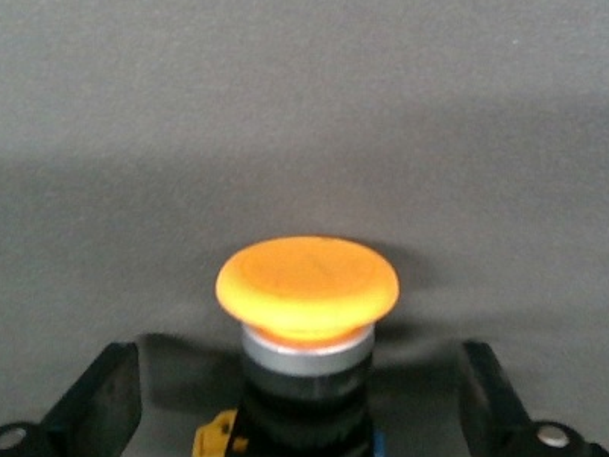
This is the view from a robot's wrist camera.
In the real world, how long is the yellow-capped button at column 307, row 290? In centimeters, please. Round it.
4 centimeters
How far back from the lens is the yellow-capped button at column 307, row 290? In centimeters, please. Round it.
12 centimeters
